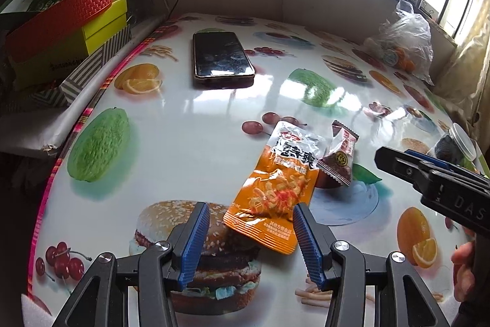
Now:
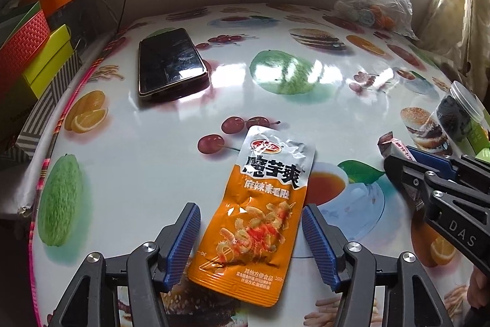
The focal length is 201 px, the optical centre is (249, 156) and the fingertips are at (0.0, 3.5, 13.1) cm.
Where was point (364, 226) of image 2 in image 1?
[360, 213]
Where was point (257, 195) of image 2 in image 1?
[283, 168]
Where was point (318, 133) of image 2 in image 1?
[332, 138]
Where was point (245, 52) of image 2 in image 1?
[284, 66]
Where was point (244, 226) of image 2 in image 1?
[272, 188]
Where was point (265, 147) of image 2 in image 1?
[290, 137]
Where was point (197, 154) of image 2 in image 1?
[240, 132]
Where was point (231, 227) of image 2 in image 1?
[262, 187]
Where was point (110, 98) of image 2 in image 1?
[164, 73]
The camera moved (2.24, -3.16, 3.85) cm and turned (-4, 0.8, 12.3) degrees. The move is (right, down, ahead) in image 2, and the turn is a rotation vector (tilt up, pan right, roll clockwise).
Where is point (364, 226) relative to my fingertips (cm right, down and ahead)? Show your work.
Match in image 1: (360, 213)
Lens distortion: too large to triangulate
Depth ≈ 11.9 cm
Right of the camera ≈ 8.1 cm
Down from the camera ≈ 4.9 cm
Offset = (right, down, depth) - fingertips = (8.1, 4.9, 11.9) - (0.0, 3.5, 13.1) = (8.1, 1.4, -1.2) cm
Between the fingers? no
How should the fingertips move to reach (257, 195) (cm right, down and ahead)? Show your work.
Match in image 1: (283, 168)
Lens distortion: small
Corrected for the turn = (283, 168) rotated by (4, -0.8, -12.3) degrees = (280, 147)
Parallax in y = 147 - 195 = -48 px
Pixels from centre = 147 - 156 = -9 px
Depth = (focal length * move down - pixels from centre * move ahead) / parallax = (201 * (-3.16) - (-9) * 3.85) / (-48) = (-635.16 - (-34.65)) / (-48) = -600.51 / (-48) = 12.5 cm
Right of the camera = (x - centre x) * depth / focal length = (257 - 249) * 12.5 / 201 = 0.5 cm
Down from the camera = (y - centre y) * depth / focal length = (195 - 156) * 12.5 / 201 = 2.4 cm
Offset = (right, down, depth) - fingertips = (0.5, 2.4, 12.5) - (0.0, 3.5, 13.1) = (0.5, -1.1, -0.6) cm
Between the fingers? maybe
